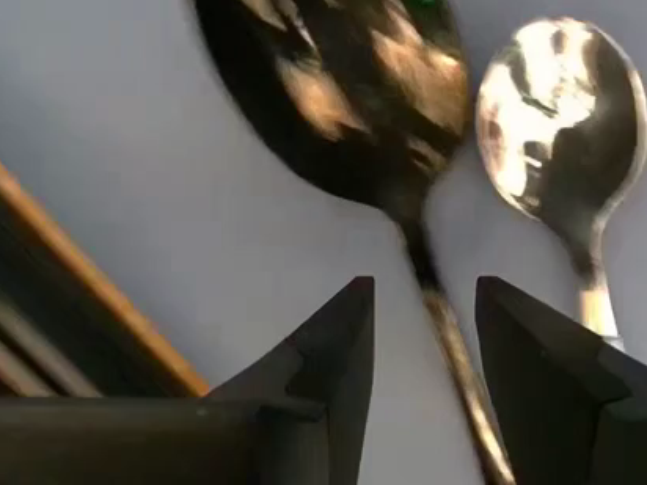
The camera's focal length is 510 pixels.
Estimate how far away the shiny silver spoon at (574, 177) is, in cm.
9.7
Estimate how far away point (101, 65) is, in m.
0.105
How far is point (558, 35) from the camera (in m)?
0.089
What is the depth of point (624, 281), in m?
0.108
